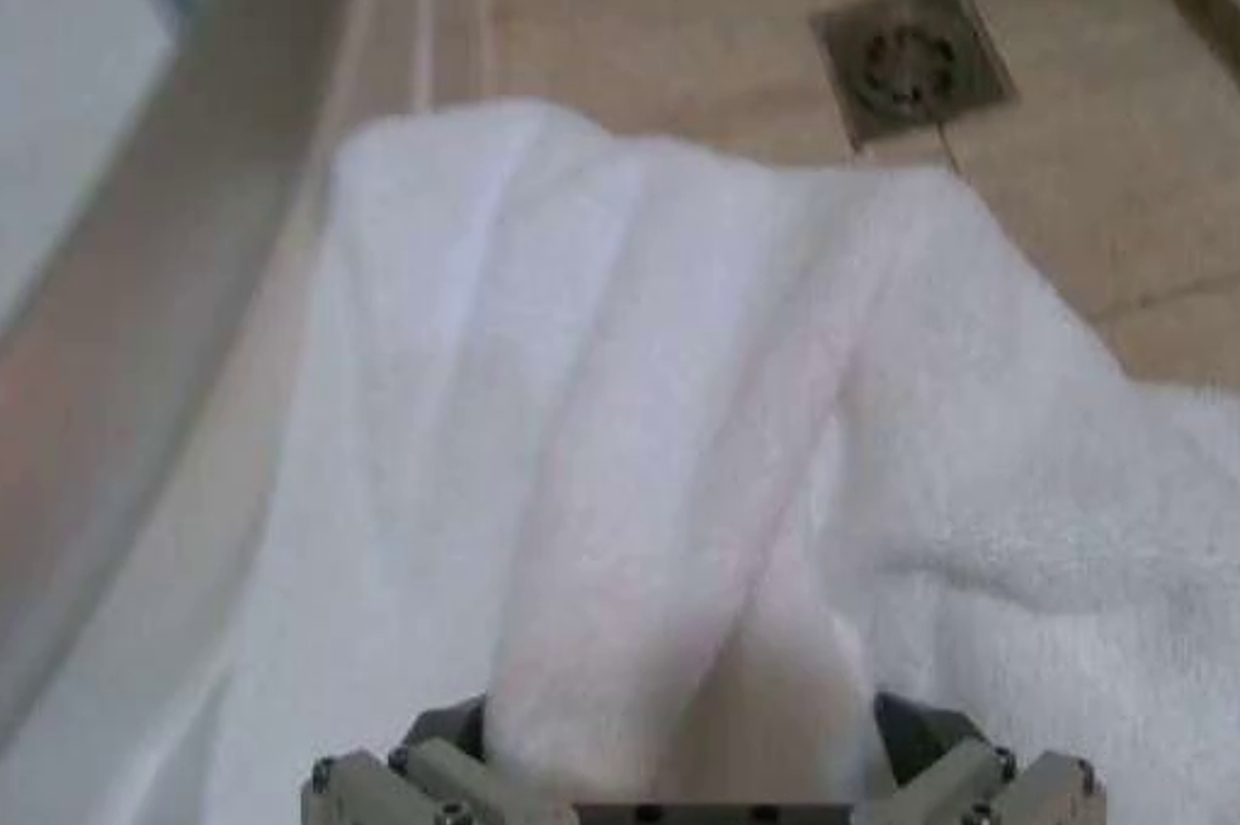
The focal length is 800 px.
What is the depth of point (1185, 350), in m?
0.450
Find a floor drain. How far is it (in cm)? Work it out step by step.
Position in the image: (913, 54)
Endpoints: (834, 82), (987, 33)
Span in the image = √((987 - 834)² + (82 - 33)²) = 161 px
True span ≈ 11.7 cm
Distance from the camera = focal length · true span / span in the image = 800 · 11.7 / 161 = 58.1 cm
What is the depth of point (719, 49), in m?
0.634
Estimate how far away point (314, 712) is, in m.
0.274
